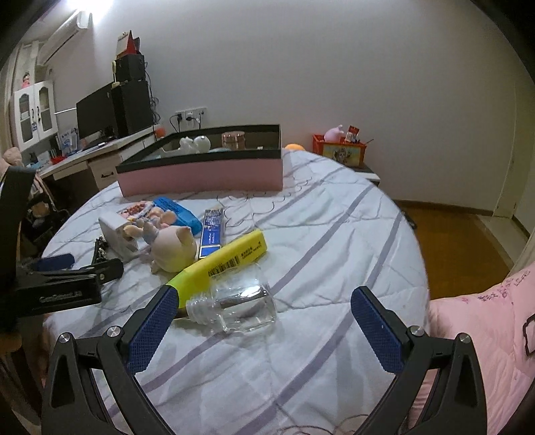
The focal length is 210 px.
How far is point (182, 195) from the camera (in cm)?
28.1
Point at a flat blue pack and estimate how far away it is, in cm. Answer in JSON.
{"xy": [211, 231], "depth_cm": 19.1}
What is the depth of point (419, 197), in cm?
148.2
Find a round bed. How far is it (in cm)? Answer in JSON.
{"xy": [334, 254], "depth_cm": 17.2}
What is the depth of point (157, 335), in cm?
7.7
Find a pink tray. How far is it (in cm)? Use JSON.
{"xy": [201, 174], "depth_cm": 27.2}
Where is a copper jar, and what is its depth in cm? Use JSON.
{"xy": [234, 140], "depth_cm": 34.5}
